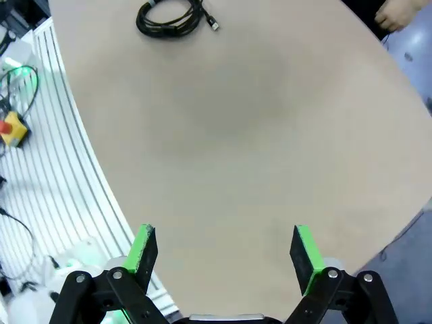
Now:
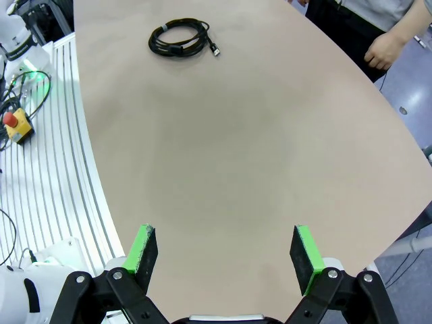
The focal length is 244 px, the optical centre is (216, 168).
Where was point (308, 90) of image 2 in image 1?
[319, 64]
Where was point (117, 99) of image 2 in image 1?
[111, 94]
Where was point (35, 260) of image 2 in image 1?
[57, 265]
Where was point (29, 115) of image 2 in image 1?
[22, 115]
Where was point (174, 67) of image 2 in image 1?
[169, 49]
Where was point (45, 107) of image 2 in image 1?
[37, 103]
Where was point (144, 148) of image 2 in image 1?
[150, 148]
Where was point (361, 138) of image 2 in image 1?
[376, 116]
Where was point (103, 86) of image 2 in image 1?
[94, 81]
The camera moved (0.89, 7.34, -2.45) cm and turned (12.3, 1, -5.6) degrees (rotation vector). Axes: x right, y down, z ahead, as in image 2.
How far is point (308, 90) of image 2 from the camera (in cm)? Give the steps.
Match in image 1: (319, 64)
Lens distortion: too large to triangulate
Depth by eye ≈ 44.5 cm
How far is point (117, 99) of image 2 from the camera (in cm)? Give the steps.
Match in image 1: (111, 94)
Lens distortion: too large to triangulate
Depth by eye ≈ 44.4 cm
